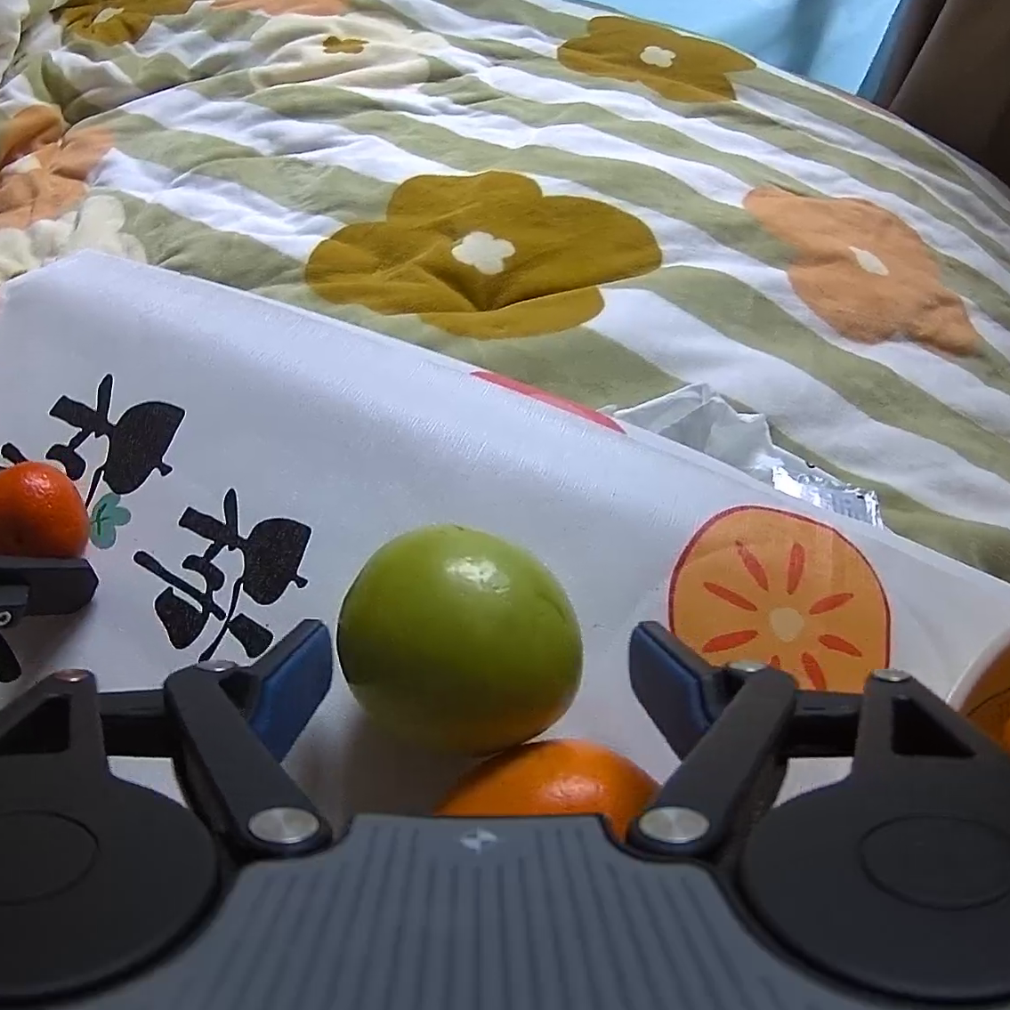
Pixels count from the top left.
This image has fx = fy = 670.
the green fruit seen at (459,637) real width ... 5 cm.
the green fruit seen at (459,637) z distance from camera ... 13 cm.
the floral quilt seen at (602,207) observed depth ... 59 cm.
